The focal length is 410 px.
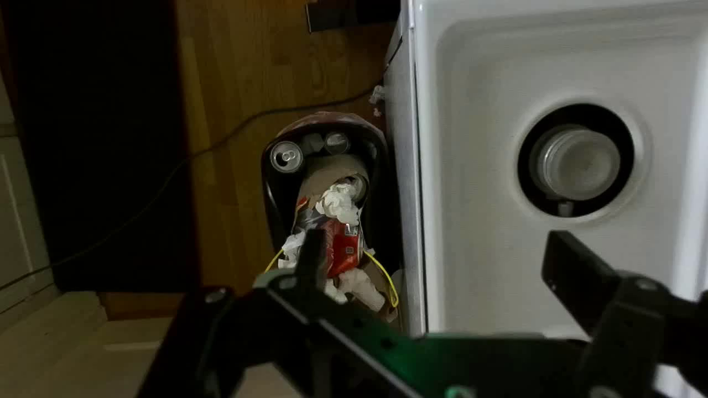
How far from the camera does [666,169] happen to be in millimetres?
353

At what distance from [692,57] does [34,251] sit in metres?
1.709

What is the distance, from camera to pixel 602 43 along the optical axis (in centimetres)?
33.1

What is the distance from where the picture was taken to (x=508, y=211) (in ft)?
1.212

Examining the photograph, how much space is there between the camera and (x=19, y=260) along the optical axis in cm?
129.8

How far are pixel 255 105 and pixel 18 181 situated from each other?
0.815 meters

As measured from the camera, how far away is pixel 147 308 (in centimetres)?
145.3

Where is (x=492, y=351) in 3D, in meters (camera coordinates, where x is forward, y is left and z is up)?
(0.091, -0.030, -0.034)

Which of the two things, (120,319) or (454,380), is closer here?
(454,380)

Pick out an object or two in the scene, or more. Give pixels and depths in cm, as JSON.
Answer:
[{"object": "burner", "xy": [578, 162], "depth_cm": 34.9}, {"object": "trash bin", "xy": [281, 194], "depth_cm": 65.7}, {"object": "stove", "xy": [475, 265], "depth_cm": 38.3}]

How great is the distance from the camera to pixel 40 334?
1.305 m

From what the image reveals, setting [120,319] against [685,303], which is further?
[120,319]

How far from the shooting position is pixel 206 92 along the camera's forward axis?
1.223 m

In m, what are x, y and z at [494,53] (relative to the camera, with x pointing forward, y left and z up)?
(0.335, -0.114, 0.122)

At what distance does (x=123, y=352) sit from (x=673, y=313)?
1.546 meters

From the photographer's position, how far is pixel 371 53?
1.171m

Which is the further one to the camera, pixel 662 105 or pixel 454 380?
pixel 662 105

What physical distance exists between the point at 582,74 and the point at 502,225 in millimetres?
143
